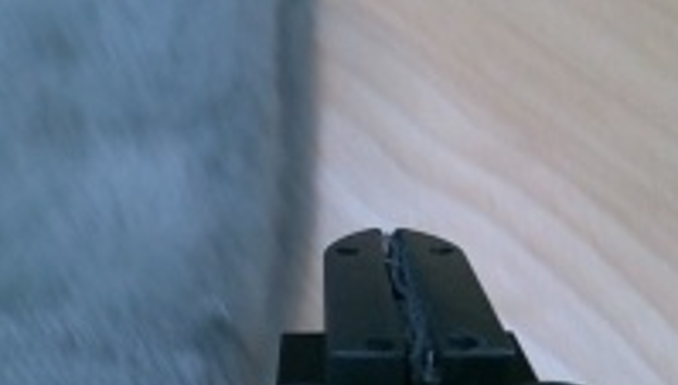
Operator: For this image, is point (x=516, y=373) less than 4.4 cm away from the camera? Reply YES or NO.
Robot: NO.
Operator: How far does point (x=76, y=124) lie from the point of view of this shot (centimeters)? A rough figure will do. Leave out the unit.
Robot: 19
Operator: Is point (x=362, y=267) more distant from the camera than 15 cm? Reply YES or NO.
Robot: NO.
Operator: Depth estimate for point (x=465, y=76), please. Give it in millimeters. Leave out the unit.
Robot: 228
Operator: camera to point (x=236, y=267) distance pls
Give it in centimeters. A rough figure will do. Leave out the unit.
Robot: 17
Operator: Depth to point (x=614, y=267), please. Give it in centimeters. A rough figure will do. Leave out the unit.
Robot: 19
